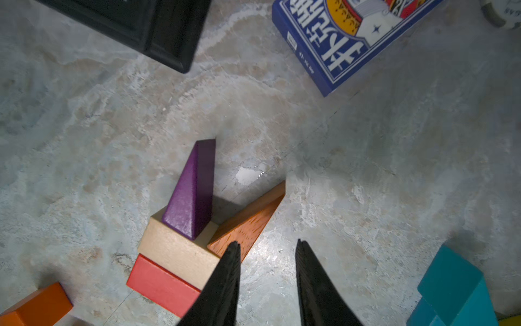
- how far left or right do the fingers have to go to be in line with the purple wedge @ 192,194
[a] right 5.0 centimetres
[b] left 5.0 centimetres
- [b] left 5.0 centimetres
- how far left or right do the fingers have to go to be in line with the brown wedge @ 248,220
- left 1.2 centimetres
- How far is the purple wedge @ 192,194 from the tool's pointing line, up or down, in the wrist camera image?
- up 1.4 centimetres
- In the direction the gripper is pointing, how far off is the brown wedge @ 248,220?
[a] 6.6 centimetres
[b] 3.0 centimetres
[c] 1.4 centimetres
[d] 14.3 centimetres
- [b] 3.0 centimetres
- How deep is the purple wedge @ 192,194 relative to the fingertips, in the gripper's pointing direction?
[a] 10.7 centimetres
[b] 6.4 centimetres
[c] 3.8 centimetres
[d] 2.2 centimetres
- [c] 3.8 centimetres
